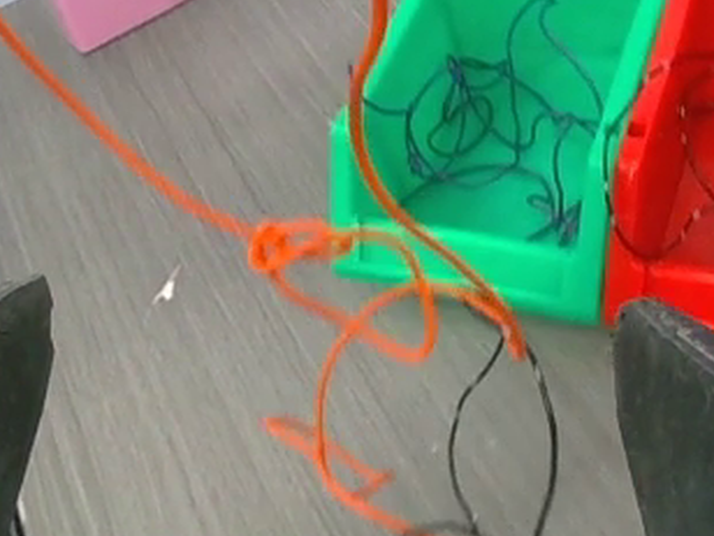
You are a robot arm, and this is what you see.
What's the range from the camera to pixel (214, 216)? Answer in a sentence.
I'd say 20.8 in.
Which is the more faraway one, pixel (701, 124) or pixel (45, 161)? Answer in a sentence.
Pixel (45, 161), it's more distant.
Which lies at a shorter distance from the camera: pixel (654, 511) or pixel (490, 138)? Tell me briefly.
Going with pixel (654, 511).
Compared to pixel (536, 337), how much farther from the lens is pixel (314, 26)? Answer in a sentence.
Pixel (314, 26) sits 6.5 in further back.
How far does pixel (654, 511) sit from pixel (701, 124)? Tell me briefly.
About 14.4 in.
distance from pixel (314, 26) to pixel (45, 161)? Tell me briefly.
Close to 7.1 in.
